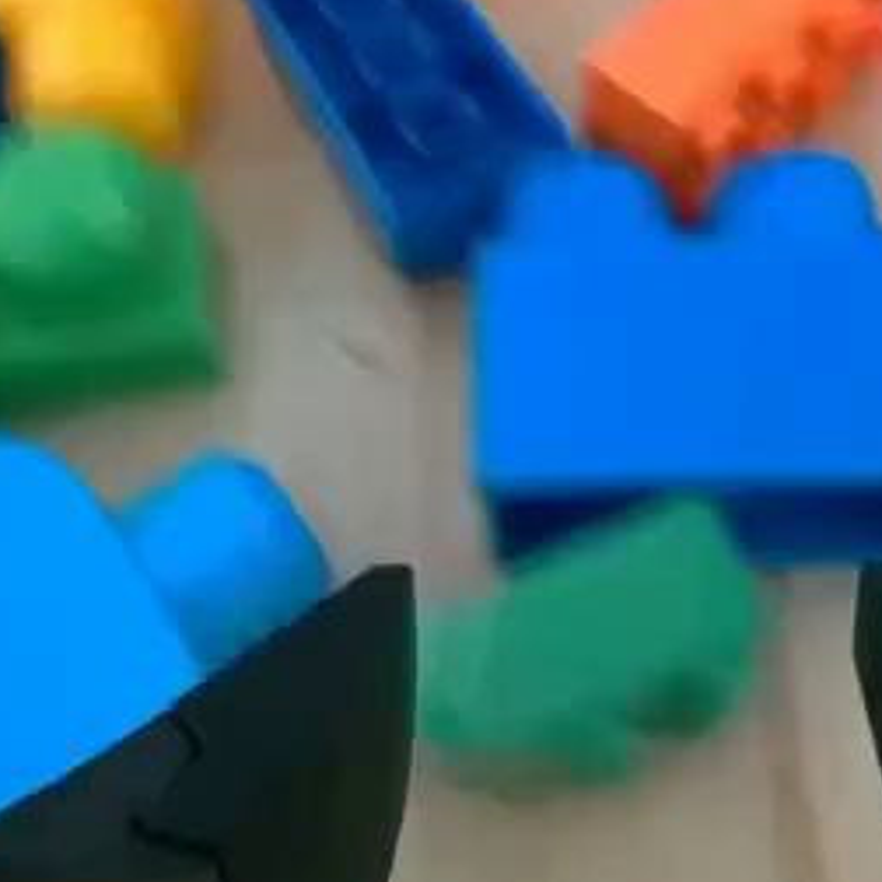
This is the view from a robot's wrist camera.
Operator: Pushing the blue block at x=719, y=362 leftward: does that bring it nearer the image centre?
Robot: yes
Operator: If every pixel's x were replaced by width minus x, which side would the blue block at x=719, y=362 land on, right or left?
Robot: left
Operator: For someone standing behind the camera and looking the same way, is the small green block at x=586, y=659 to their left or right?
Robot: right
